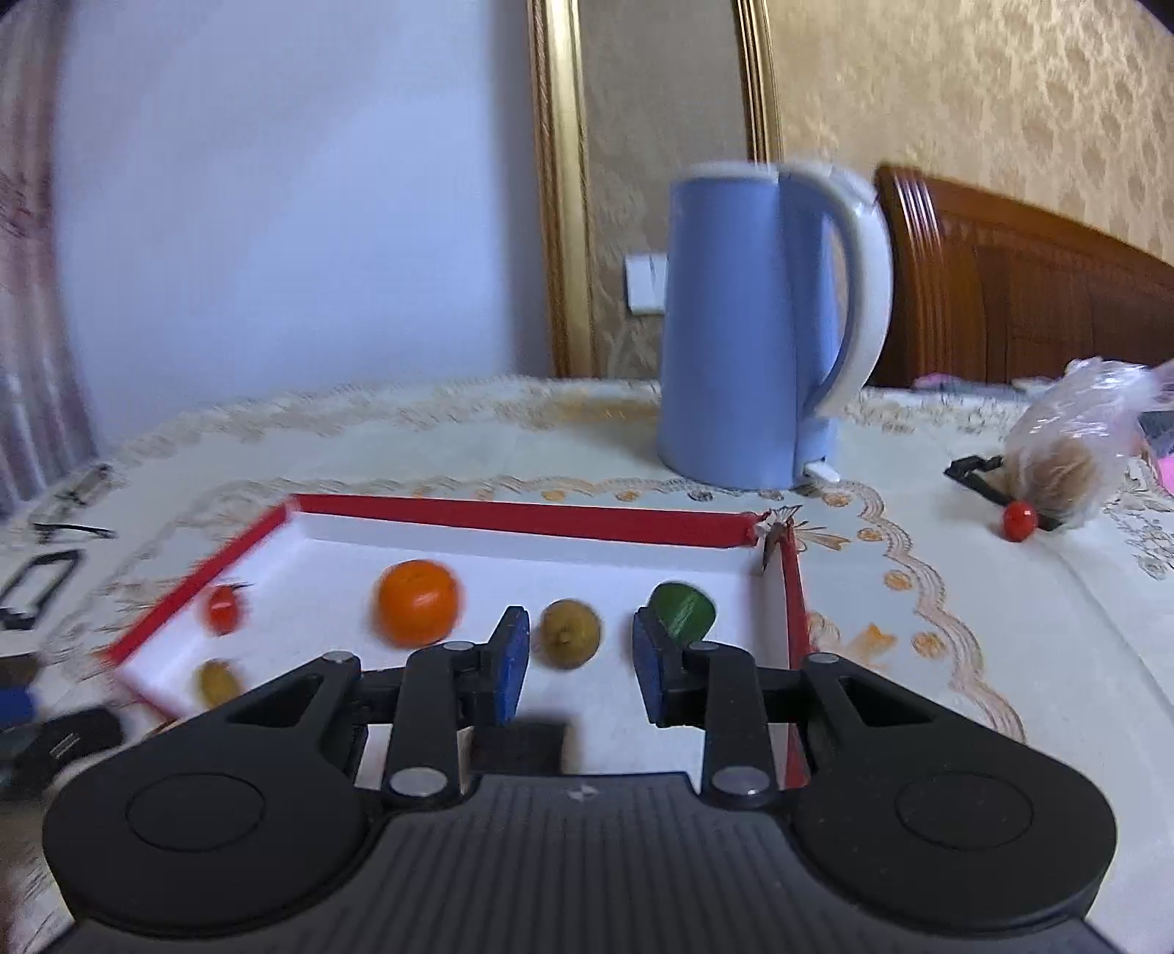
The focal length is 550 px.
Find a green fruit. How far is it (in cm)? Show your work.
Location: (687, 614)
Endpoints: (657, 585), (706, 634)
Apparent size = √((706 - 657)² + (634 - 585)²) = 69 px
Physical size ≈ 3.1 cm
Distance = focal length · physical size / apparent size = 550 · 3.1 / 69 = 24.7 cm
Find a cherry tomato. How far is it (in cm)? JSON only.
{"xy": [221, 604], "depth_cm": 25.8}
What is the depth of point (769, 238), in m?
0.321
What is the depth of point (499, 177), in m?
0.863
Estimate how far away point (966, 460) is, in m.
0.389
